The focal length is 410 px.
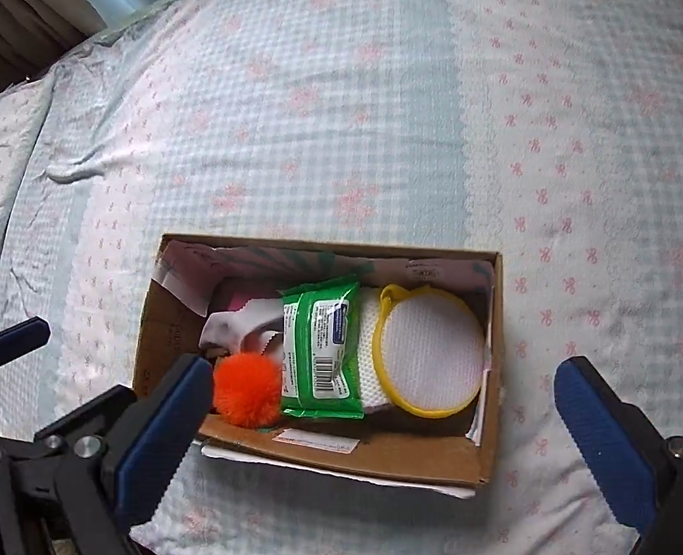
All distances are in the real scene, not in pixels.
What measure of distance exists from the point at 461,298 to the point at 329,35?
1.366 ft

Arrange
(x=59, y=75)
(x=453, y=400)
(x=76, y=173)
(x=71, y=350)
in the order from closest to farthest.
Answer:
1. (x=453, y=400)
2. (x=71, y=350)
3. (x=76, y=173)
4. (x=59, y=75)

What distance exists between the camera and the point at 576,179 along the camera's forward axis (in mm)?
356

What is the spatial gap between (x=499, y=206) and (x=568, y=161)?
3.71 inches

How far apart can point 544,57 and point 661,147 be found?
0.593 feet

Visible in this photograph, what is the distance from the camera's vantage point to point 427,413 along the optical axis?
30.7 cm

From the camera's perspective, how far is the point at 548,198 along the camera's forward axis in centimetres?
36.3

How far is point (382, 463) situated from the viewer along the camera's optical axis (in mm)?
274

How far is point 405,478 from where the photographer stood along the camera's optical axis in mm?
253

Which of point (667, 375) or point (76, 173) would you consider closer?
point (667, 375)

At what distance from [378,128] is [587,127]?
24.2 centimetres

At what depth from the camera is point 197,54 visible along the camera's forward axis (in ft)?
1.960

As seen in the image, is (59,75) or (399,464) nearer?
(399,464)

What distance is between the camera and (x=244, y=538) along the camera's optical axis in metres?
0.374

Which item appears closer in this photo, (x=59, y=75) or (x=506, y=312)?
(x=506, y=312)

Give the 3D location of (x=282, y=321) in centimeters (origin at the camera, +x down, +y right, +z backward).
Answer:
(4.1, -5.4, -36.4)

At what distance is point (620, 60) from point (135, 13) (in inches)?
40.49

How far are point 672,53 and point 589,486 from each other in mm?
532

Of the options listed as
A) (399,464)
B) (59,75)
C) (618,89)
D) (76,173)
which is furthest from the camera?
(59,75)

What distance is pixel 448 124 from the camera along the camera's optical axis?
41.8 centimetres

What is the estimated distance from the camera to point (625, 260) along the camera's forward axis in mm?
322

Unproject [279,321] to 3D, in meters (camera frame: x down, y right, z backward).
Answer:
(0.041, -0.056, -0.364)

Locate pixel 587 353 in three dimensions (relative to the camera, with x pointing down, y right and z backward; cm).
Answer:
(7.4, 22.3, -31.7)
